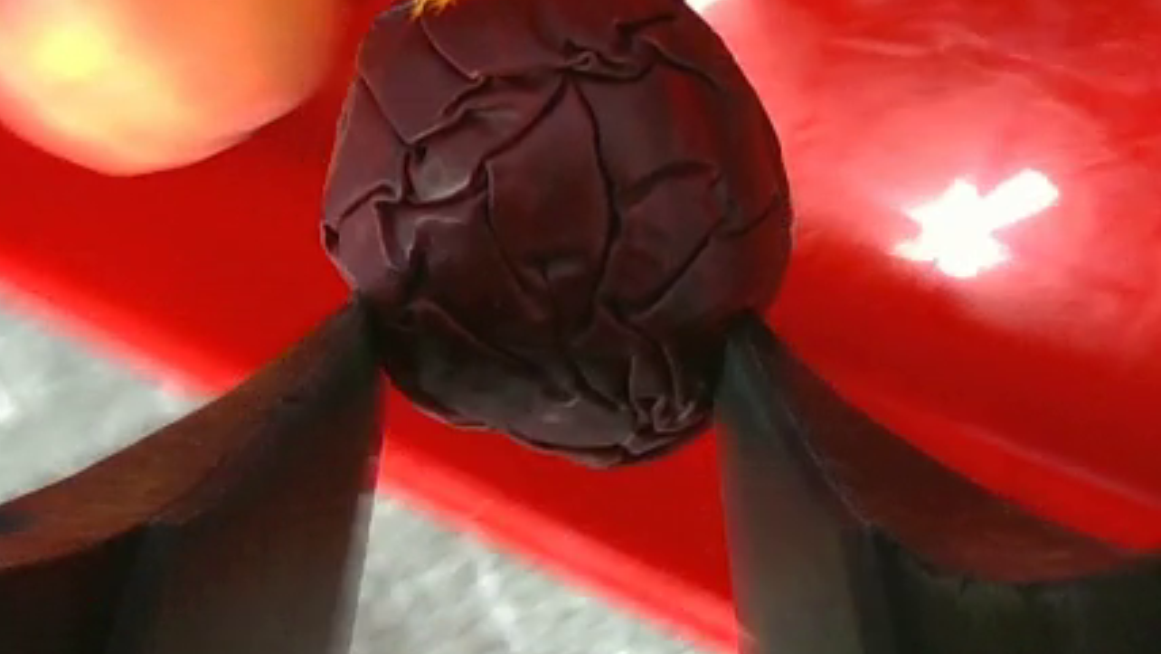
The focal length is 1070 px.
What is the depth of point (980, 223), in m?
0.227
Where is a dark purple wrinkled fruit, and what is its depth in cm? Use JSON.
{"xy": [557, 204], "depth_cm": 12.6}
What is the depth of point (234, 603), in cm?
8.5
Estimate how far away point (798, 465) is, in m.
0.090
